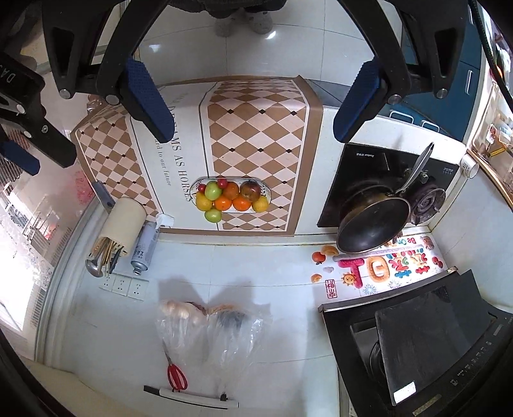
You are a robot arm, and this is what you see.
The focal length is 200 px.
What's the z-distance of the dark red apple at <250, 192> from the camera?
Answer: approx. 59.3 centimeters
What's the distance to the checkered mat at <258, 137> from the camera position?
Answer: approx. 53.1 centimeters
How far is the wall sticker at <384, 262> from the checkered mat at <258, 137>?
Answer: approx. 77.5 centimeters
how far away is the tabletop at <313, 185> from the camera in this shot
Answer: approx. 65.3 centimeters
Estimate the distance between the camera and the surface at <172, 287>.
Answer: approx. 66.9 centimeters
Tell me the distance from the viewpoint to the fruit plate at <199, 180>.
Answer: approx. 60.5 centimeters
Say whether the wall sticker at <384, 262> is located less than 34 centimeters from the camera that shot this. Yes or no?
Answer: no
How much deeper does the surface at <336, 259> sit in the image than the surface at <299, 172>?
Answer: approx. 15.1 centimeters
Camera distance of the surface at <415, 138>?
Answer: approx. 49.5 centimeters
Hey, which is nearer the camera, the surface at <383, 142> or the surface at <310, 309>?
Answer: the surface at <383, 142>
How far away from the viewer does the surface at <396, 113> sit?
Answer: approx. 52.8 centimeters
